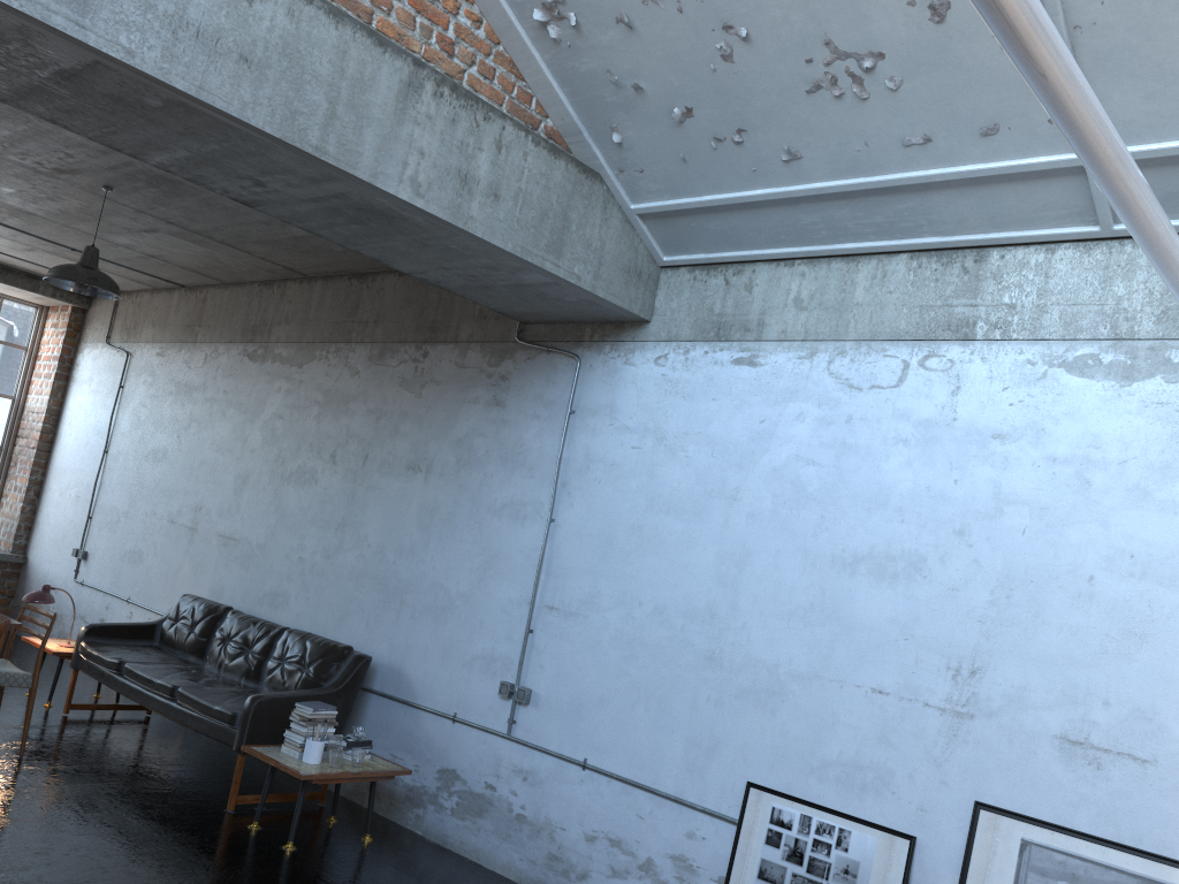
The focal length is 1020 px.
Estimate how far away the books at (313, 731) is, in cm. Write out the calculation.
Endpoints: (286, 730), (335, 730)
True size: about 30.1 cm
Size in pixels = 335 - 286 = 49 px
Depth = focal length * true size / size in pixels = 1020 * 30.1 / 49 = 626.6 cm
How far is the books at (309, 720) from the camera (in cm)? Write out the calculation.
Endpoints: (290, 718), (337, 722)
True size: about 29.0 cm
Size in pixels = sqrt((337 - 290)^2 + (722 - 718)^2) = 47 px
Depth = focal length * true size / size in pixels = 1020 * 29.0 / 47 = 629.4 cm
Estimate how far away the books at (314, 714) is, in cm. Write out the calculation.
Endpoints: (291, 713), (337, 713)
True size: about 28.2 cm
Size in pixels = 337 - 291 = 46 px
Depth = focal length * true size / size in pixels = 1020 * 28.2 / 46 = 625.3 cm
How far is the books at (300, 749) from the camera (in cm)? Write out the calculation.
Endpoints: (281, 747), (325, 748)
True size: about 27.1 cm
Size in pixels = sqrt((325 - 281)^2 + (748 - 747)^2) = 44 px
Depth = focal length * true size / size in pixels = 1020 * 27.1 / 44 = 628.2 cm
